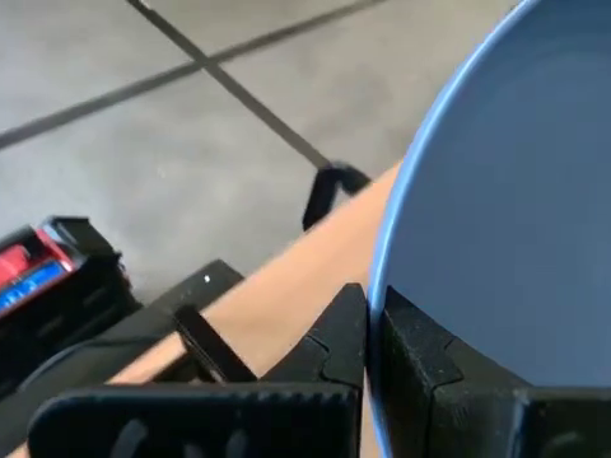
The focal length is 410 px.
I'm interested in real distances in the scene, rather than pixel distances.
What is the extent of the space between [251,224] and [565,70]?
1.404 meters

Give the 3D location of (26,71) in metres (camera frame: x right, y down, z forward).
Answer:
(-1.140, -0.644, 1.764)

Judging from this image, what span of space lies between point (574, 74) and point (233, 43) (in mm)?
2216

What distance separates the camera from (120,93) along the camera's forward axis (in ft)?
5.825

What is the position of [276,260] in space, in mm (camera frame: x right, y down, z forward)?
(-18, 21, 276)

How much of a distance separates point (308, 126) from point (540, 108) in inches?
69.47

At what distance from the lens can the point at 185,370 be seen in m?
0.358

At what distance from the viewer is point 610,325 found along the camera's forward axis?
5.73 inches

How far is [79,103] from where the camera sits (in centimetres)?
171.2

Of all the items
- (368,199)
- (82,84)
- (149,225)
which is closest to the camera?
(368,199)

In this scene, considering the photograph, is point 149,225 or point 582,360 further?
point 149,225

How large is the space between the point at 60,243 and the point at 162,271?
454 mm

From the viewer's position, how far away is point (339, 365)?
0.064 m

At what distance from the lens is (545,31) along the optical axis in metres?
0.109

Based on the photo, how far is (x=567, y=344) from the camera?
5.56 inches

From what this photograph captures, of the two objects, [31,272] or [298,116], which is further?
[298,116]

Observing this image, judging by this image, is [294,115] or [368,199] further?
[294,115]

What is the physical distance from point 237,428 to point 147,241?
1460 mm

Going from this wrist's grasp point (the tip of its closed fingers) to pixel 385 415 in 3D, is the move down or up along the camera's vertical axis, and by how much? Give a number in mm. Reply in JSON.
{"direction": "down", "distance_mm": 20}

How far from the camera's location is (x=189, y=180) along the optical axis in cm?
157.1

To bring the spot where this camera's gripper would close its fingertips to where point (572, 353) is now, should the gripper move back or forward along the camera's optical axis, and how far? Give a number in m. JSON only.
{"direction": "forward", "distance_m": 0.034}

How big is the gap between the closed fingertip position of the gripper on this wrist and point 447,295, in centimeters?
2.7

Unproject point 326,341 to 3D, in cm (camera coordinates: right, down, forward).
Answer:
(0.4, 2.0, 7.2)

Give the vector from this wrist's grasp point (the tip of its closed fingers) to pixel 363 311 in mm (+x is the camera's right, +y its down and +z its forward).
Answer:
(-6, -2, -21)

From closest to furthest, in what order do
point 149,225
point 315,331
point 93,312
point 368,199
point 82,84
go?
point 315,331 → point 368,199 → point 93,312 → point 149,225 → point 82,84

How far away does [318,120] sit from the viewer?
1.861 m

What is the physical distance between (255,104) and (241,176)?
426 millimetres
